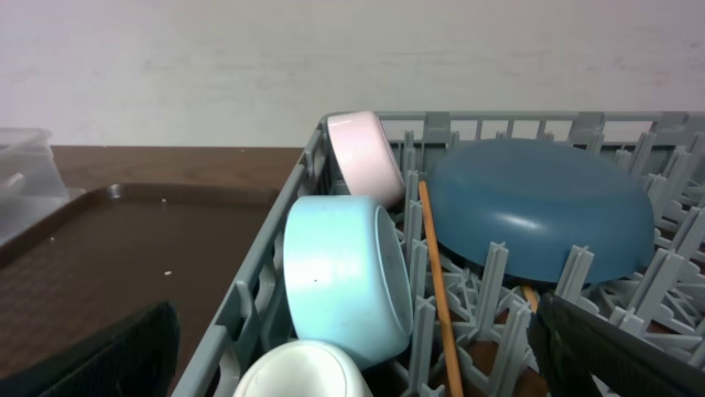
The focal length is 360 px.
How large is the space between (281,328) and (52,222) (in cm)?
36.8

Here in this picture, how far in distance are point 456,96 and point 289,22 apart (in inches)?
11.12

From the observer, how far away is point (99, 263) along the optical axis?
37.5cm

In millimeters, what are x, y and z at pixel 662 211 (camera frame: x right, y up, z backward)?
(355, -16, -401)

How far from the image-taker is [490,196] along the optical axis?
11.21 inches

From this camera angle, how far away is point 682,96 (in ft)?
1.73

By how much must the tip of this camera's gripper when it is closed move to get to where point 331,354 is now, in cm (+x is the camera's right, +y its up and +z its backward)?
(-0.8, -4.0, -7.4)

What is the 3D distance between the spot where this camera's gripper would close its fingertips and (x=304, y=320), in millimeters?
97

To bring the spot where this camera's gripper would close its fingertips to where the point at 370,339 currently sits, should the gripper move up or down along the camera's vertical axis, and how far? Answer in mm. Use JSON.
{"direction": "down", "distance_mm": 40}

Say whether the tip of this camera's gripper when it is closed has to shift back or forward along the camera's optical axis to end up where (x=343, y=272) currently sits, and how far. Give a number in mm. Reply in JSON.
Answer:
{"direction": "forward", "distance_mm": 94}

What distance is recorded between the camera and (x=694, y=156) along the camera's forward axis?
0.44 m

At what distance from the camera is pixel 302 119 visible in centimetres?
61.2

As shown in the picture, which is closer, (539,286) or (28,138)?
(539,286)

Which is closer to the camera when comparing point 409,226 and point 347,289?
point 347,289

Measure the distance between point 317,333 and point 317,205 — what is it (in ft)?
0.24

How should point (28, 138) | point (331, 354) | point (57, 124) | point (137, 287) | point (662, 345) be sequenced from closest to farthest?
point (331, 354) < point (662, 345) < point (137, 287) < point (28, 138) < point (57, 124)

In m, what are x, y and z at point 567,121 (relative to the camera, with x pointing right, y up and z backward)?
(0.308, 0.105, -0.499)

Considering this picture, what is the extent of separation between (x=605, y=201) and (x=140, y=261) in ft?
1.42

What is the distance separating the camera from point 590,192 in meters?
0.28

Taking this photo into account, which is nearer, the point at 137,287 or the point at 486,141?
the point at 137,287

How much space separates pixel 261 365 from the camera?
0.16 m

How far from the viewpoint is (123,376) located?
73mm

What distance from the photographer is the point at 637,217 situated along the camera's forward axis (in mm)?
263

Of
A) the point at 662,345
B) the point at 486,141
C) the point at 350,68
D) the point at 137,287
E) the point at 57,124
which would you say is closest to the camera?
the point at 662,345

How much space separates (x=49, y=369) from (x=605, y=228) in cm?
30.2

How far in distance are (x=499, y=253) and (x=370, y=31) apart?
1.361ft

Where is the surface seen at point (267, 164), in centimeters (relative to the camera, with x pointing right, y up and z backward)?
(-13.3, 5.2, -58.1)
